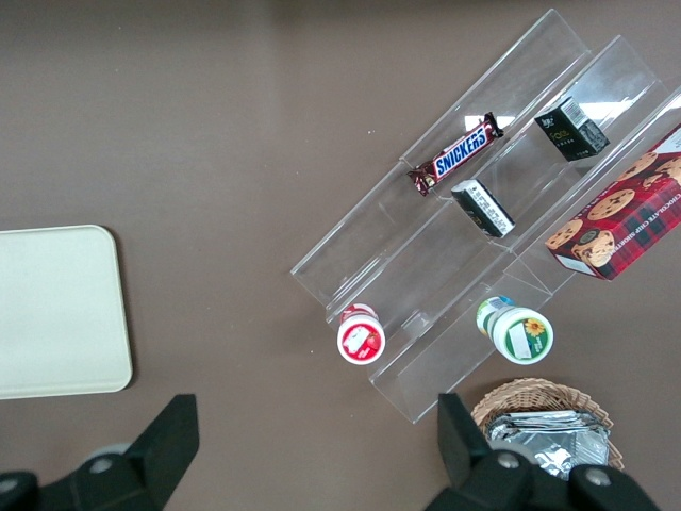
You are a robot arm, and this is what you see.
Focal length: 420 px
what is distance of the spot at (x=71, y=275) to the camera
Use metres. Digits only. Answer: 0.631
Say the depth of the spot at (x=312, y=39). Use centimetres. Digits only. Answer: 59.1
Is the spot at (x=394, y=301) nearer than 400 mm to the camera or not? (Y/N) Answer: N
